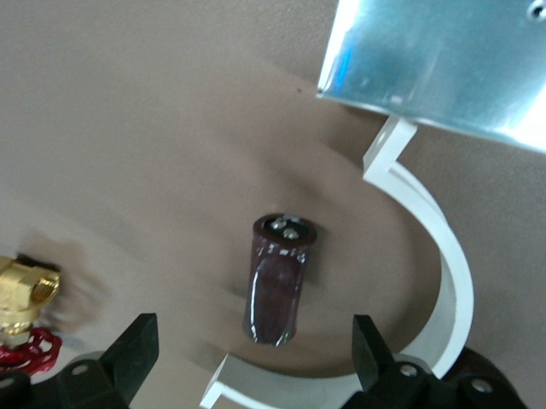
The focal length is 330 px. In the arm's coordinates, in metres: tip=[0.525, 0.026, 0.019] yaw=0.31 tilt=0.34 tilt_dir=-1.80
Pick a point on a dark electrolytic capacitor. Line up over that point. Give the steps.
Dark electrolytic capacitor: at (285, 238)
Spot straight below the gripper: (255, 330)
Error right in the image ≈ 0.015 m
Error up in the image ≈ 0.050 m
Image right, in the arm's axes = (cos(yaw), sin(yaw)) = (cos(0.31), sin(0.31)) = (0.952, 0.305)
Image up, in the arm's axes = (-sin(yaw), cos(yaw)) = (-0.305, 0.952)
Move = error right × image right + error up × image up = 0.015 × (0.952, 0.305) + 0.050 × (-0.305, 0.952) = (-0.001, 0.052) m
New position = tip + move = (0.525, 0.026) + (-0.001, 0.052) = (0.524, 0.078) m
Length of the move = √((-0.001)² + 0.052²) = 0.052 m
Already lined up (within 0.02 m)? 0.052 ≥ 0.02, so no
